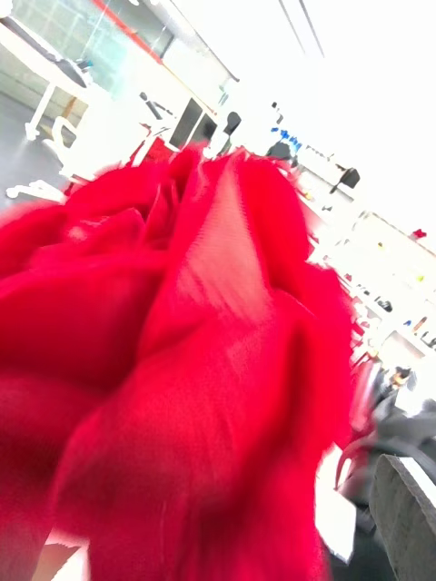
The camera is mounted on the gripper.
Seen from the camera, which is farther off, the point at (305,156) or the point at (194,115)?
the point at (305,156)

What's the range from the camera to the point at (381,176) (metres)?
5.23 m

Please report the distance between the lens and the point at (385,192). Measure in metres.
5.19 m

the depth at the point at (359,192) (metres)?
5.38 m

Judging from the image, how far is the point at (305,156) from the point at (385,192) (metres)?
1.42 m

What's the z-distance of the point at (388,211) from the camera (metres)?
5.15 m

